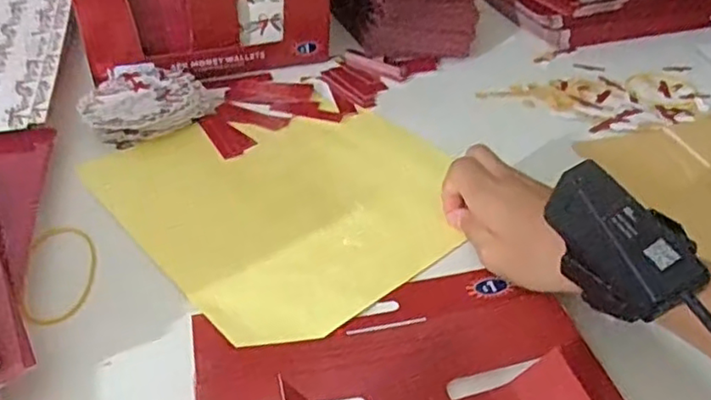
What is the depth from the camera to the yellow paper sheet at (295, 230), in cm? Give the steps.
Opposite edges: (89, 191), (451, 159)
Actual size across the view ~ 24.3 cm
Size in pixels = sqrt((451 - 89)**2 + (191 - 159)**2) = 363 px
Focal length ~ 640 px
Distance = focal length * actual size / size in pixels = 640 * 24.3 / 363 = 42.8 cm
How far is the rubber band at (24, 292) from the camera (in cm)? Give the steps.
Opposite edges: (58, 226), (58, 323)
Actual size across the view ~ 5.5 cm
Size in pixels = 323 - 226 = 97 px
Distance = focal length * actual size / size in pixels = 640 * 5.5 / 97 = 36.3 cm
